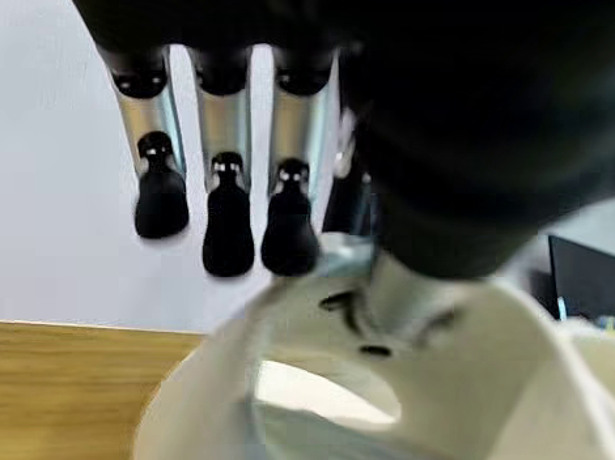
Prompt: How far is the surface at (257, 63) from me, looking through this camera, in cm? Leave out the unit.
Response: 31.8

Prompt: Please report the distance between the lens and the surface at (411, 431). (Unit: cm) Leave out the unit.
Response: 11.2

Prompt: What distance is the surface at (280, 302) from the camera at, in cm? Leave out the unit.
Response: 8.3

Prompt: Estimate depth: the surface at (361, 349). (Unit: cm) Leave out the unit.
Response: 10.9

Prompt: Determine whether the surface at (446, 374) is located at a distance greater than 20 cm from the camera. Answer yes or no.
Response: No.

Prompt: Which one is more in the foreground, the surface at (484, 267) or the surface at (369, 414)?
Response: surface at (484, 267)

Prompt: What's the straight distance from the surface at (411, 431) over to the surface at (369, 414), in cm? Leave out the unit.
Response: 1.3

